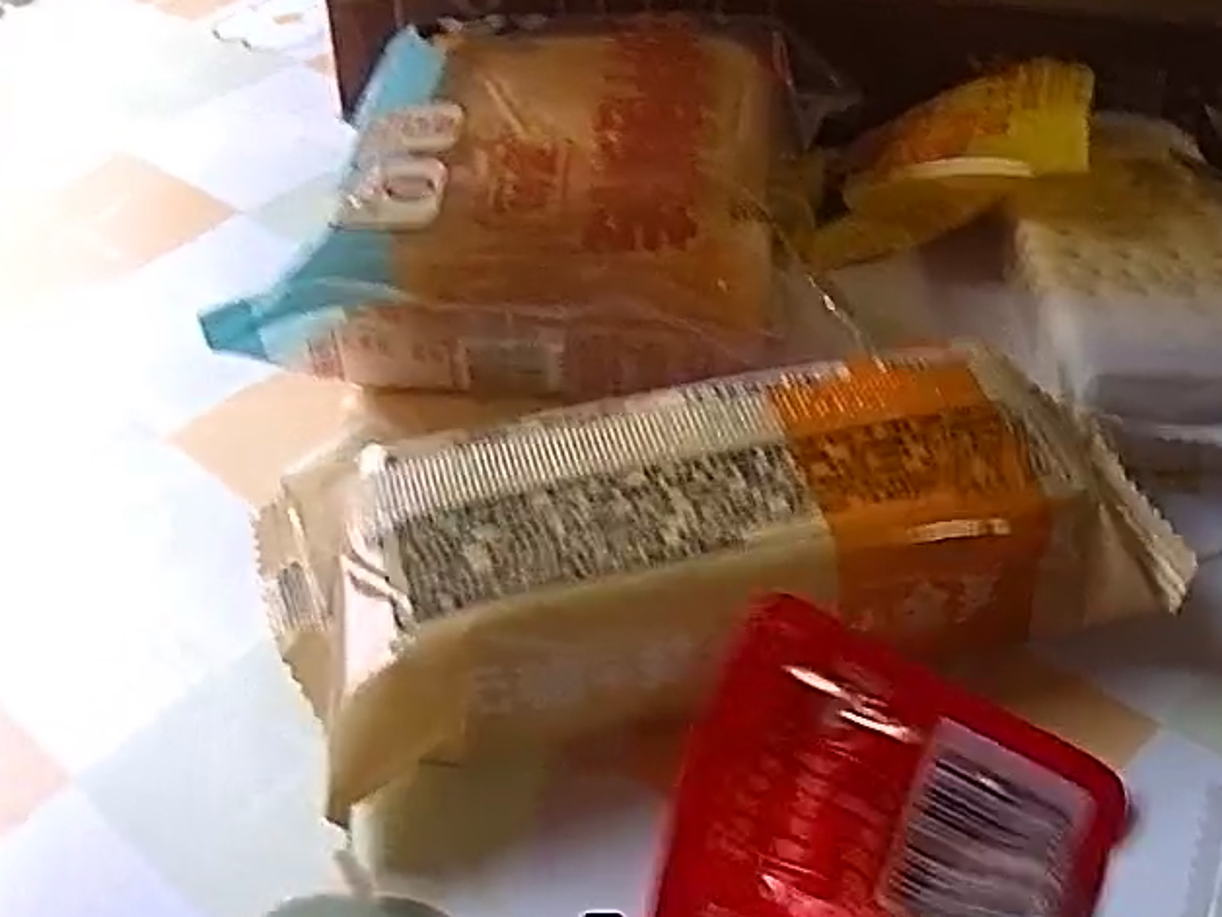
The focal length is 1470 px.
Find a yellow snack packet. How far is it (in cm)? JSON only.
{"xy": [966, 148], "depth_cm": 24.0}
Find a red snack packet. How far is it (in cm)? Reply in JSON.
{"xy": [868, 824], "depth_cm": 14.4}
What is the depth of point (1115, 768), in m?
0.182
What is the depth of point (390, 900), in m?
0.163
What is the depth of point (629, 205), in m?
0.198
